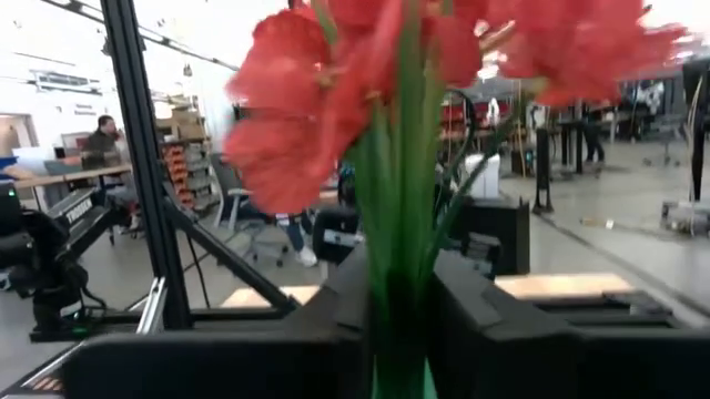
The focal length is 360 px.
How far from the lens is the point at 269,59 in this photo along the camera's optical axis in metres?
0.09

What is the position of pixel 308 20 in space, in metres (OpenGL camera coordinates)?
(-0.011, 0.043, -0.086)

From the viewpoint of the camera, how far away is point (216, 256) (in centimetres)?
56.8

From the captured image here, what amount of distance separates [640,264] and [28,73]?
6147 mm

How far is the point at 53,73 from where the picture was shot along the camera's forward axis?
157.43 inches

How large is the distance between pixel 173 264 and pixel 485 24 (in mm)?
616

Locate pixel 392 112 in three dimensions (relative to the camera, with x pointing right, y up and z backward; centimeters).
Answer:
(0.9, 2.0, -8.3)

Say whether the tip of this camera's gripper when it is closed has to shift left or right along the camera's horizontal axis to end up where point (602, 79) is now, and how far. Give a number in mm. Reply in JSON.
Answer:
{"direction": "right", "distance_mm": 49}

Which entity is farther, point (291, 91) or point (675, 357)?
point (291, 91)

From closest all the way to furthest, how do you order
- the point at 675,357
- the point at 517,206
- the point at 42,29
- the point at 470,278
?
the point at 675,357, the point at 470,278, the point at 517,206, the point at 42,29

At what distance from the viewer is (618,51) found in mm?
83

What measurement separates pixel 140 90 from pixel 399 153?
0.58 m

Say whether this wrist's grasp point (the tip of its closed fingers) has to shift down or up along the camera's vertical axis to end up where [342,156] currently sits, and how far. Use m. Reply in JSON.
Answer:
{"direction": "up", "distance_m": 0.028}

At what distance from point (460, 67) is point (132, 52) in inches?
23.36

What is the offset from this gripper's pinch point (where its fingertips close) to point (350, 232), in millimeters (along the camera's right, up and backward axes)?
(-14, -18, -264)

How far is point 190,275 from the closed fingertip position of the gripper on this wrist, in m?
0.61

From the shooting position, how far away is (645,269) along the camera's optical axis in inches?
102.25

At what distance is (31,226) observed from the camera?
620mm

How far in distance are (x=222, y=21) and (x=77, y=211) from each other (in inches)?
193.66

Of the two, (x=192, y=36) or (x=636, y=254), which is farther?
(x=192, y=36)

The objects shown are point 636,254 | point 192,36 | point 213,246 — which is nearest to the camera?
point 213,246

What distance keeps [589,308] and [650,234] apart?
3551 mm

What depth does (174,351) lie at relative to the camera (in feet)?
0.11

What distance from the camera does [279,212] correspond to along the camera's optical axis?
9.3 centimetres

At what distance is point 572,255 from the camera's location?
2961 mm

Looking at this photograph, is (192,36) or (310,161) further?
(192,36)

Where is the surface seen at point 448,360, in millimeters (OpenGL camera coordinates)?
(21, -36, -78)
